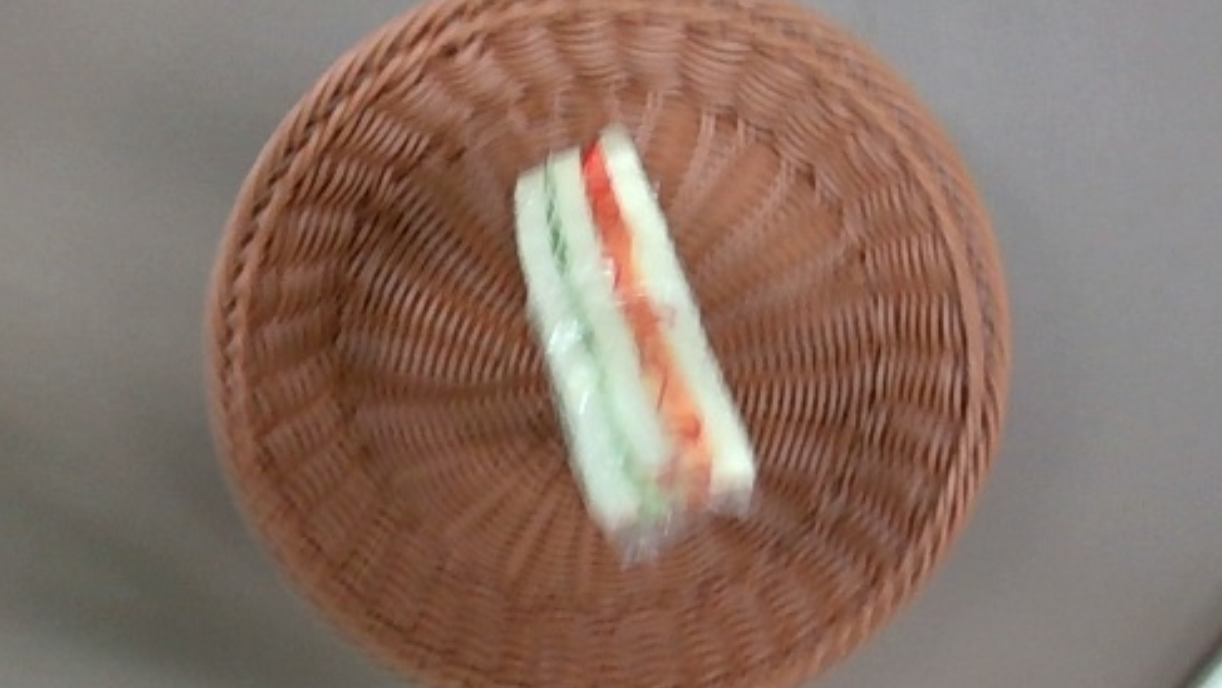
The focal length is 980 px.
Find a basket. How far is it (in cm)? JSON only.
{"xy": [382, 397], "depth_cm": 40.8}
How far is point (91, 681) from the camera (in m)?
0.489
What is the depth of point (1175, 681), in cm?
45.5
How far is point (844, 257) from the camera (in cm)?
37.6
